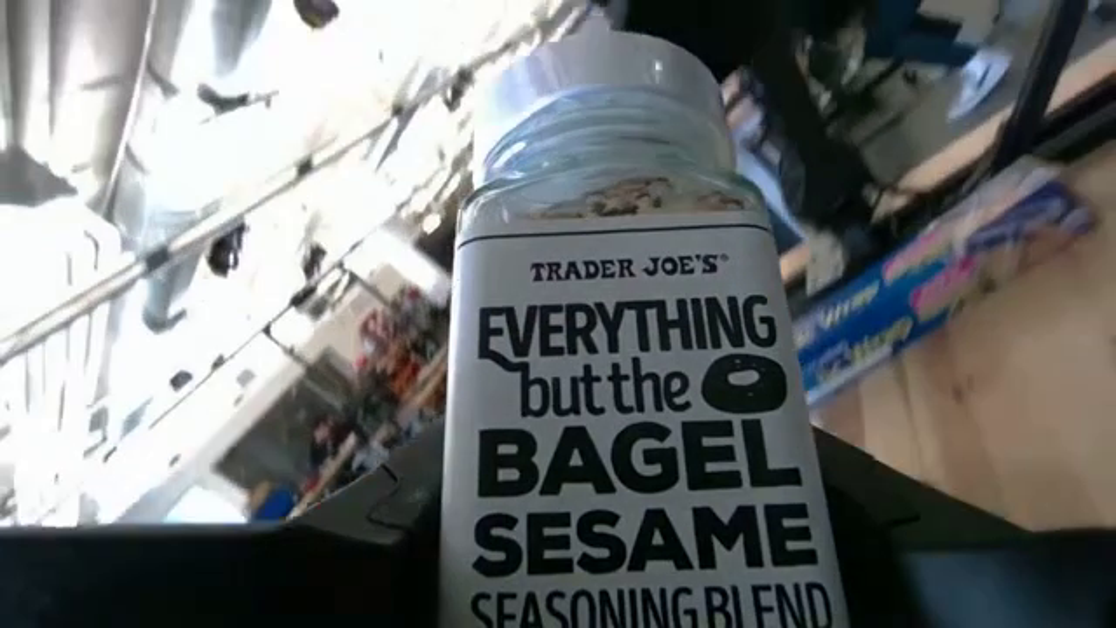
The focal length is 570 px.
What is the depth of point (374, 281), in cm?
441.3
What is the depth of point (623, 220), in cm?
7.8
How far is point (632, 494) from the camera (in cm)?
6.3
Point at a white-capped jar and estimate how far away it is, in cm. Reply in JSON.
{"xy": [637, 517], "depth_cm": 6.2}
